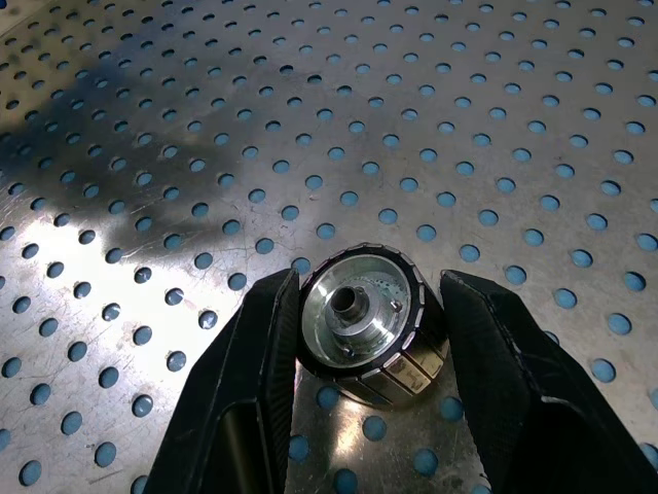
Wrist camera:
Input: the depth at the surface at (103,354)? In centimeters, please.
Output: The surface at (103,354) sits about 12.8 centimeters away.
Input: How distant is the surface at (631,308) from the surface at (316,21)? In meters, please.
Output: Estimated: 0.180 meters.
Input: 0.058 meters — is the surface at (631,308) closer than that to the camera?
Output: no
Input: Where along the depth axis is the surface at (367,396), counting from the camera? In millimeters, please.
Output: Looks like 97 millimeters.
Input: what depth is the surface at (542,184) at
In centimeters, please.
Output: Its depth is about 13.8 centimeters.
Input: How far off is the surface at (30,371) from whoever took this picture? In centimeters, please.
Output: Somewhere near 12.6 centimeters.
